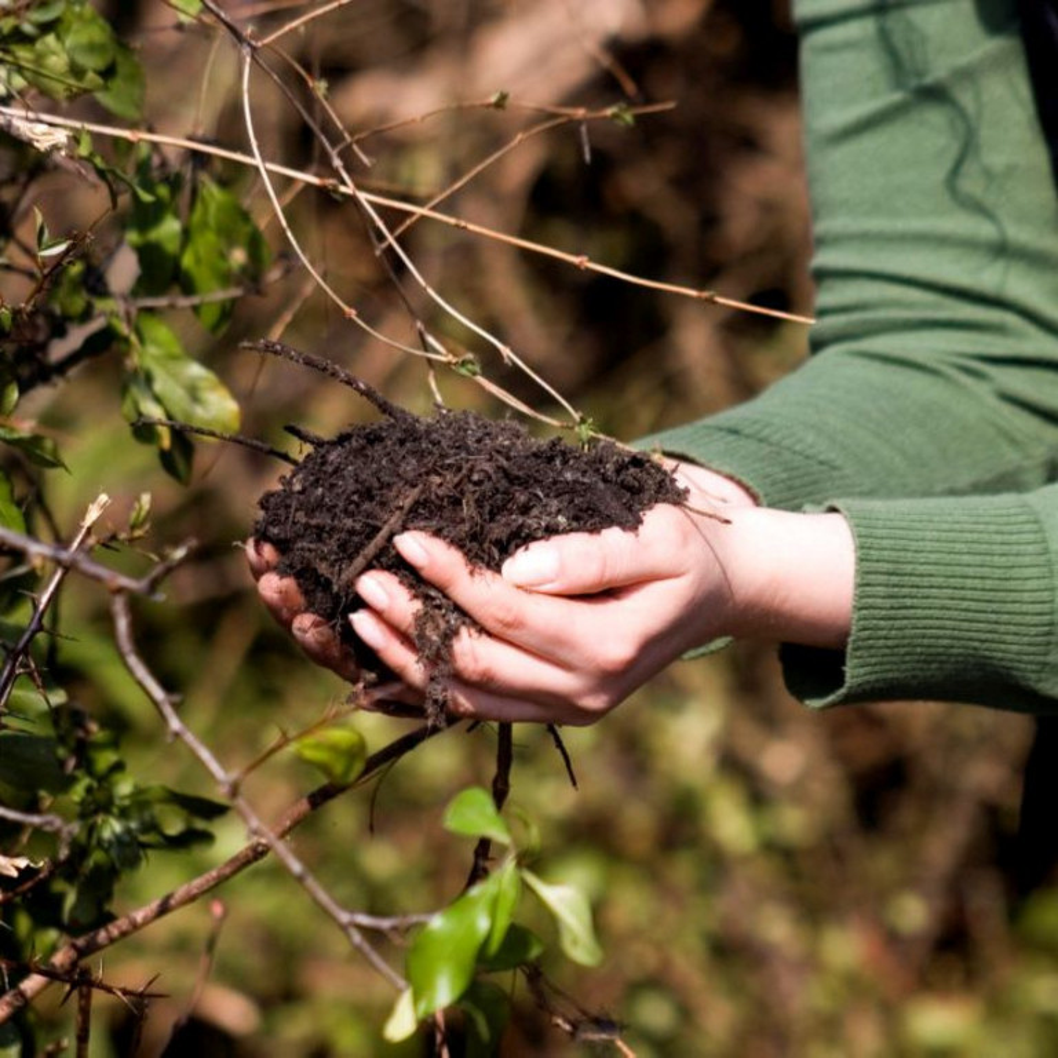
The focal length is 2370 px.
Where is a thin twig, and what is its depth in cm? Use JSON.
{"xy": [234, 796], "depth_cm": 79.1}
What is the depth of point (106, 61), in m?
1.049
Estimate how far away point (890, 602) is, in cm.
111.1
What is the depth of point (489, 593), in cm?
93.2
